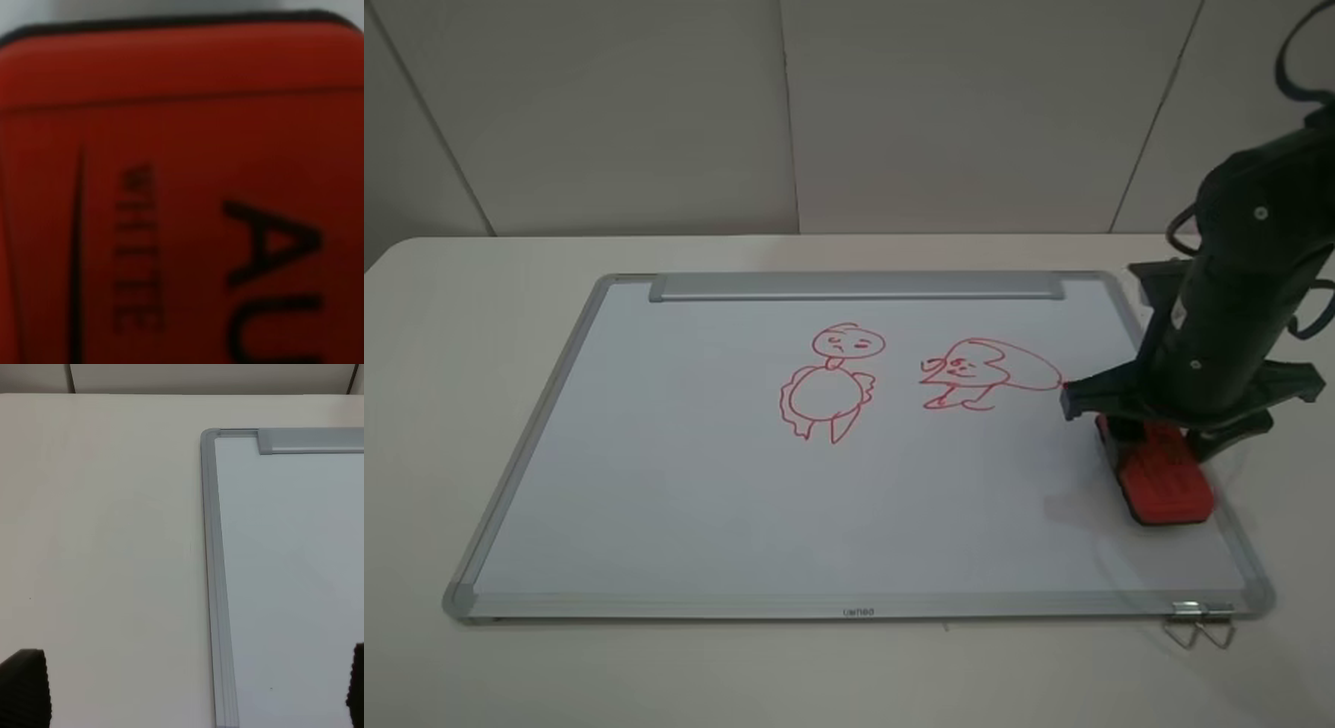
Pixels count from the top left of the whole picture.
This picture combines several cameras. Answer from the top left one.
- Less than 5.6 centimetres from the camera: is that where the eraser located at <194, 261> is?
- No.
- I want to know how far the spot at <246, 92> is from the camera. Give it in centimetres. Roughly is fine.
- About 10 centimetres.
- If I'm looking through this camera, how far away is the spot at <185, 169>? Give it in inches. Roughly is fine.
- About 4 inches.
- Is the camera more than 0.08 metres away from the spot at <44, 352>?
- Yes.
